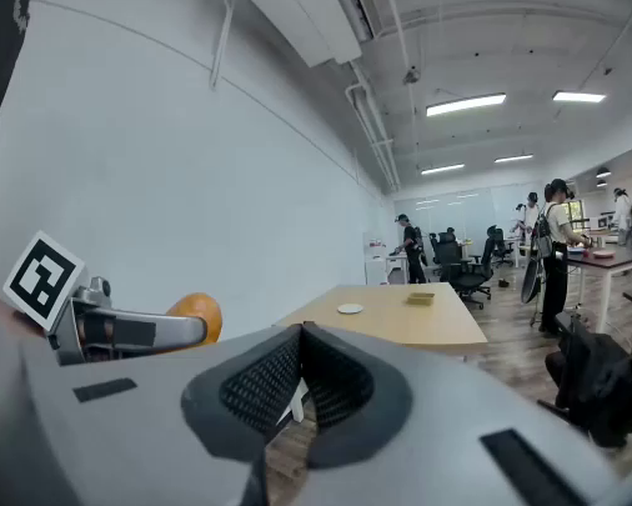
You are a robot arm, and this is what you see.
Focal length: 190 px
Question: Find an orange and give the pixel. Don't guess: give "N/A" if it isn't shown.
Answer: 197,310

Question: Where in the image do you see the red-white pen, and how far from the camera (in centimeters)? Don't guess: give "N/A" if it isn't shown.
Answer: N/A

